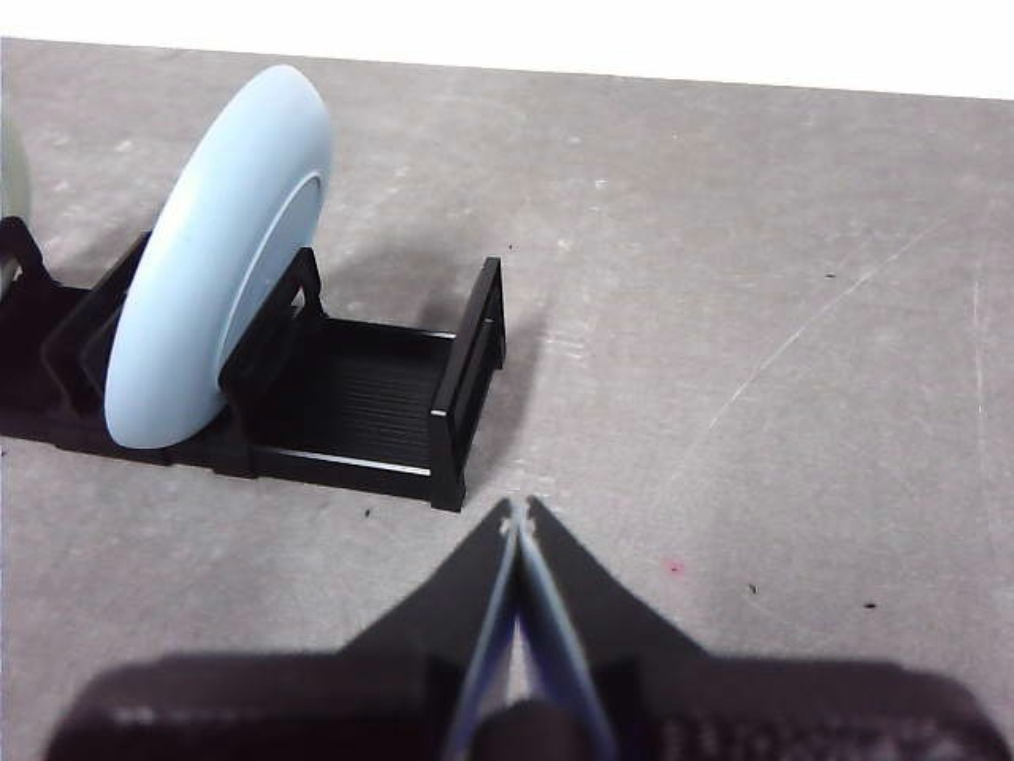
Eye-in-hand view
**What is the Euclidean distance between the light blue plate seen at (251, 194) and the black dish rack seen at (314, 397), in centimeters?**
About 16.5 cm

